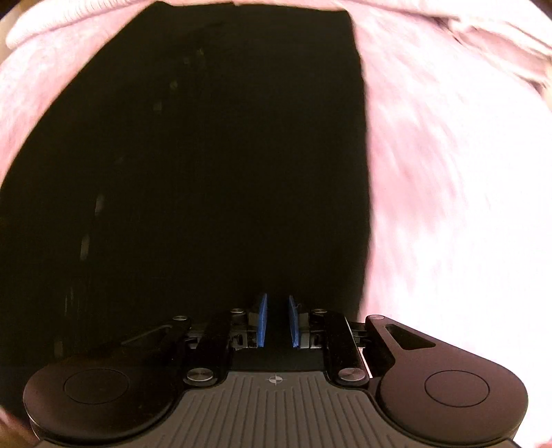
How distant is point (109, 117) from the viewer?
0.645 ft

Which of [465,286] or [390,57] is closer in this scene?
[465,286]

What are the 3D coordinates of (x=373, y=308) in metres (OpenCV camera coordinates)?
(0.067, 0.048, 0.163)

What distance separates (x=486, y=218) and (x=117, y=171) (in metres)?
0.356

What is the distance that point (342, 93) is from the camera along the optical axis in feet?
0.759

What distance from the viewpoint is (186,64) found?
233 millimetres

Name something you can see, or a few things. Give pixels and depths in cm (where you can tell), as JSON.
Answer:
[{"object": "pink cover", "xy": [448, 206], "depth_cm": 20.3}, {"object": "bunched pale pink fabric", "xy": [465, 31]}]

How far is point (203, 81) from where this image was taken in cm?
22.1

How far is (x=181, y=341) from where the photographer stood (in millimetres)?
74

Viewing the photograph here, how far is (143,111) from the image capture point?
202 mm

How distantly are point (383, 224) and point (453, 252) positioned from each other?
7.4 cm

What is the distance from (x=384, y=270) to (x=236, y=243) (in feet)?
0.349

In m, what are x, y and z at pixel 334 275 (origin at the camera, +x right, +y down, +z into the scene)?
(0.037, 0.024, 0.159)

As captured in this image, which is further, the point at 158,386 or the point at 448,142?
the point at 448,142

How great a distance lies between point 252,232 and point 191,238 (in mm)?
38

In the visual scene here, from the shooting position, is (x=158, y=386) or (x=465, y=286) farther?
(x=465, y=286)

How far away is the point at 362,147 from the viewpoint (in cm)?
21.1

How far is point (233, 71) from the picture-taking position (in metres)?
0.230
